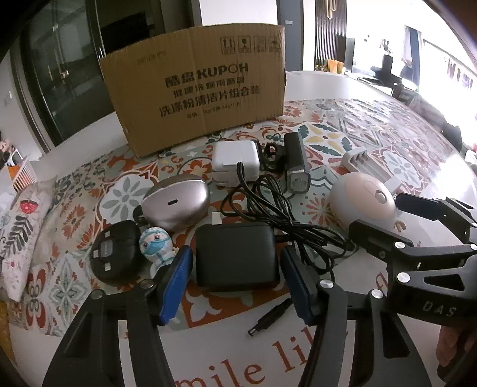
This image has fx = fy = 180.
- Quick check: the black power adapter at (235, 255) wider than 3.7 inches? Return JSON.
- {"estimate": false}
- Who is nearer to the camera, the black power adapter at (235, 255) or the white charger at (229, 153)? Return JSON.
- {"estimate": "black power adapter"}
